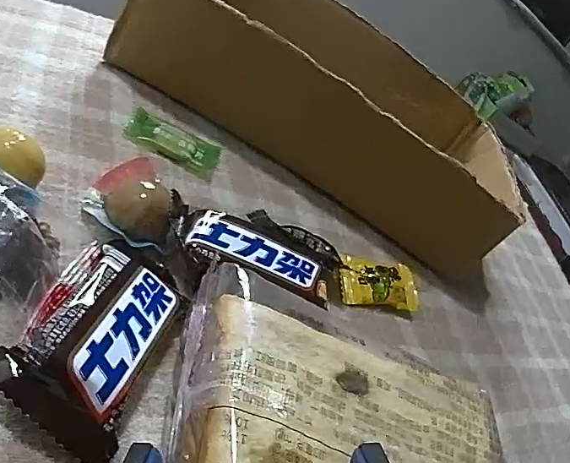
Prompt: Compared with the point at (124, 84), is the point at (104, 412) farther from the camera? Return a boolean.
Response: False

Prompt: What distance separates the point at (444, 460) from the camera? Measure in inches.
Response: 5.6 in.

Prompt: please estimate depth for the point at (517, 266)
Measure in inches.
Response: 16.3 in.

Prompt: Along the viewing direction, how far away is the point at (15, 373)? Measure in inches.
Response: 4.5 in.

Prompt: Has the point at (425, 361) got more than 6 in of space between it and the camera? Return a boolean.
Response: True

